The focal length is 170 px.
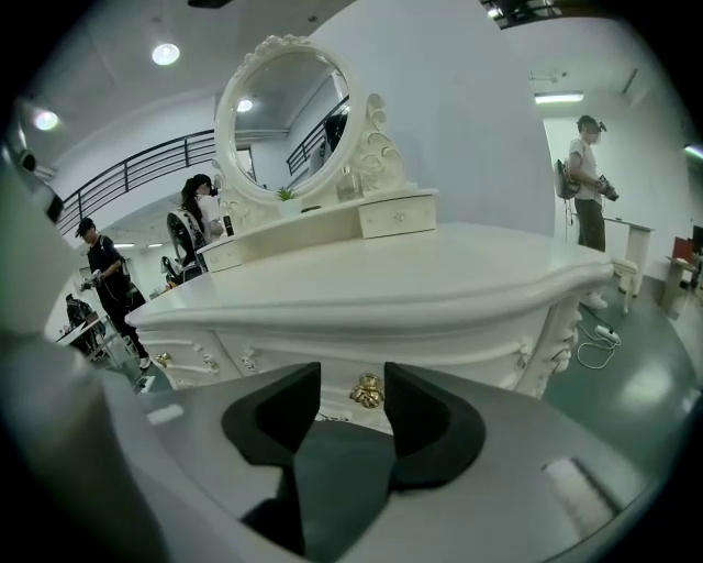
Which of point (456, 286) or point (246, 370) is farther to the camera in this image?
point (246, 370)

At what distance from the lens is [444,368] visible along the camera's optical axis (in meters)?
0.115

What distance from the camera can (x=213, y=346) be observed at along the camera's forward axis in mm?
184

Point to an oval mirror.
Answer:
(288,111)

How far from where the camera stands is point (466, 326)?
8.2 cm

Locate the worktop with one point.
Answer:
(417, 276)

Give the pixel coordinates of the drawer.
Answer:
(439, 351)

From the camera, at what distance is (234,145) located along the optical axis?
0.434m

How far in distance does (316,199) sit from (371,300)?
1.471 feet

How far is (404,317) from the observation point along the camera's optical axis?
0.088 meters

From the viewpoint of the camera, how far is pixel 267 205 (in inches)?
18.77

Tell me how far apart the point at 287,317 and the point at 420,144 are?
57.2 centimetres

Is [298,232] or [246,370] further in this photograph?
[298,232]

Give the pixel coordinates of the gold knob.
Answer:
(365, 390)

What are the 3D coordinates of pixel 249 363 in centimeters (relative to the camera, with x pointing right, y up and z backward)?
(-13.1, -10.6, -18.2)

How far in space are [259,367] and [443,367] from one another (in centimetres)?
20.6

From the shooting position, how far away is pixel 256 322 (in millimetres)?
121

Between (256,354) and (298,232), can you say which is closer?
(256,354)

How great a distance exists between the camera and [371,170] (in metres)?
0.401

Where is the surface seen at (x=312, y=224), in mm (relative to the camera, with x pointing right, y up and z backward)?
(-102, 147, -415)

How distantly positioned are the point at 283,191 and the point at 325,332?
438mm
